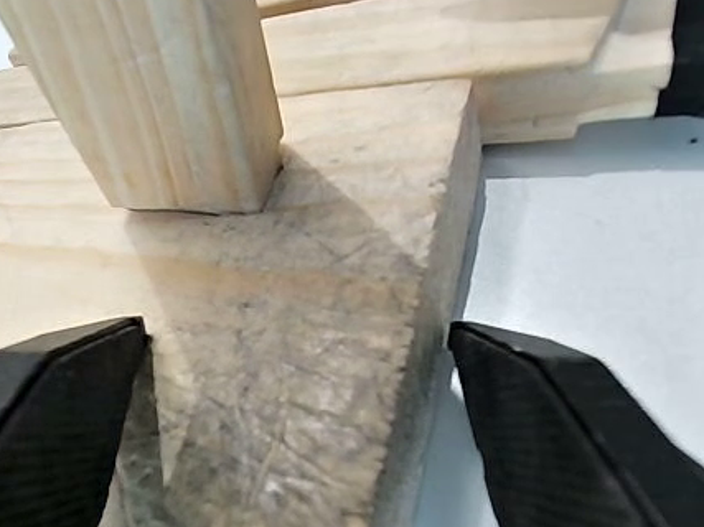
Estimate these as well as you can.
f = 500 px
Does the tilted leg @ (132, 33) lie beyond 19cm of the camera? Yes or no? No
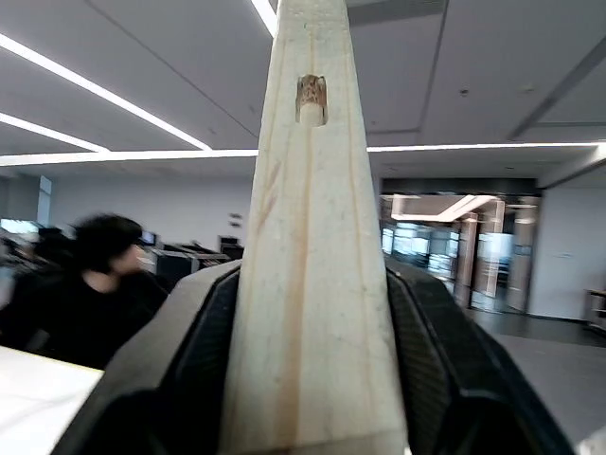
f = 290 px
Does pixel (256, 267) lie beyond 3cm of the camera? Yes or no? Yes
